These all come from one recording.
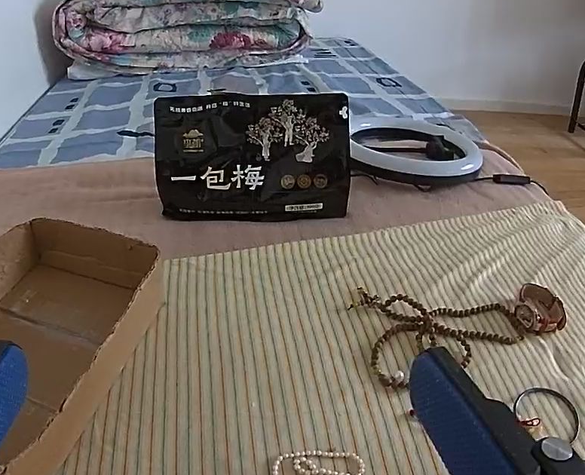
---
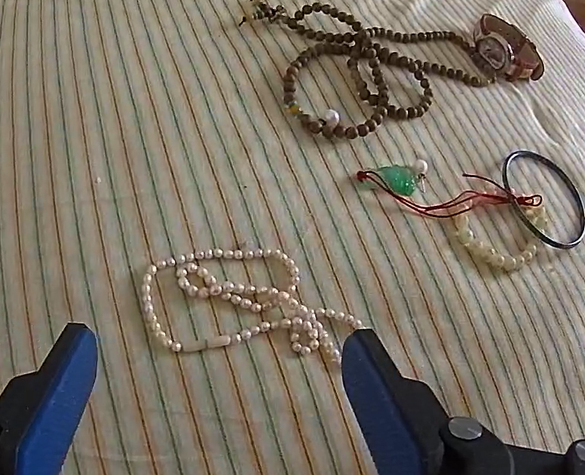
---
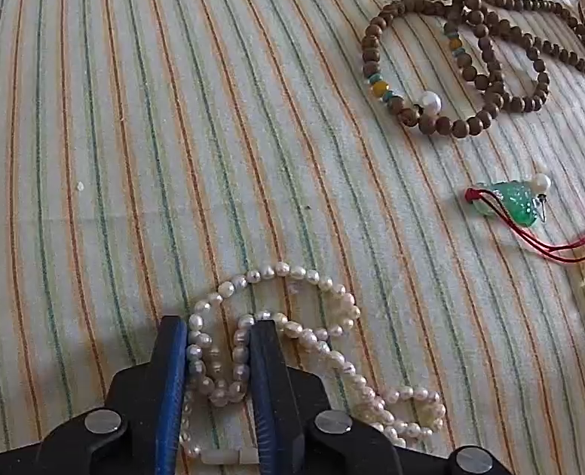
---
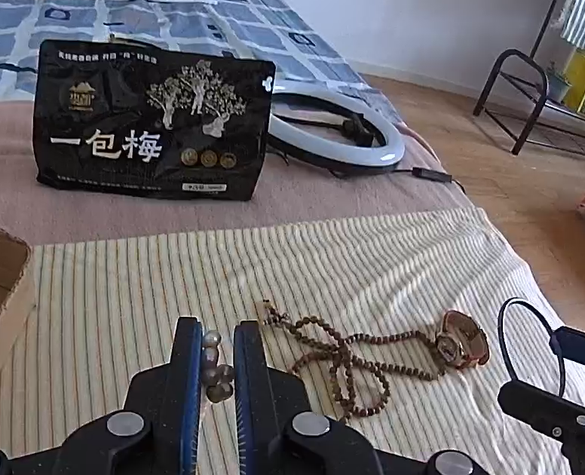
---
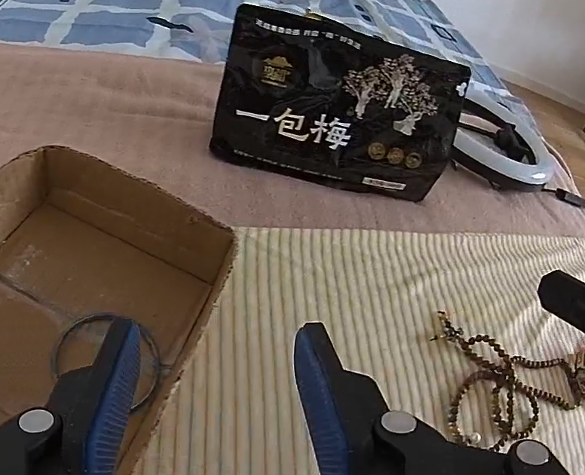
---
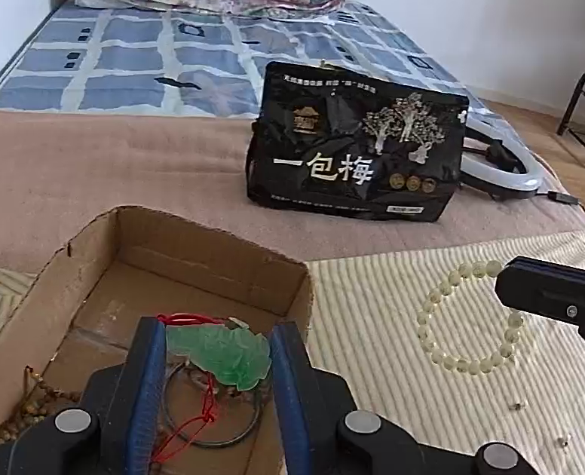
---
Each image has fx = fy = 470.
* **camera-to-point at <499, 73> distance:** 76.7 inches
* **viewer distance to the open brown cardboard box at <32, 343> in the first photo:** 14.5 inches
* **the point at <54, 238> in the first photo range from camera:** 17.3 inches
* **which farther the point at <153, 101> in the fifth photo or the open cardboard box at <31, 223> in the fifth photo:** the point at <153, 101> in the fifth photo
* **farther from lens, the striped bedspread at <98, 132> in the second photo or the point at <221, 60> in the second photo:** the point at <221, 60> in the second photo
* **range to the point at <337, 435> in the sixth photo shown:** 3.1 inches
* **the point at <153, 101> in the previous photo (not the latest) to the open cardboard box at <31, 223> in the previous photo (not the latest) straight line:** 8.7 inches
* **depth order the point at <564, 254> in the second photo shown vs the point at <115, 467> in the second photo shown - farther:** the point at <564, 254> in the second photo shown
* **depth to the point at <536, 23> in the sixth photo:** 70.6 inches
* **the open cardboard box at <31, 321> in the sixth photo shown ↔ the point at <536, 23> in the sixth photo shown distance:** 89.6 inches
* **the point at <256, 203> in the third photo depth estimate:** 5.4 inches
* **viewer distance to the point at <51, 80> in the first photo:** 45.9 inches
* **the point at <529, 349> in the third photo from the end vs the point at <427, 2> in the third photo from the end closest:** the point at <529, 349> in the third photo from the end
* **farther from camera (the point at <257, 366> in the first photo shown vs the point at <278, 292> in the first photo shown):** the point at <278, 292> in the first photo shown
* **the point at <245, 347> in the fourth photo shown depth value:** 4.3 inches
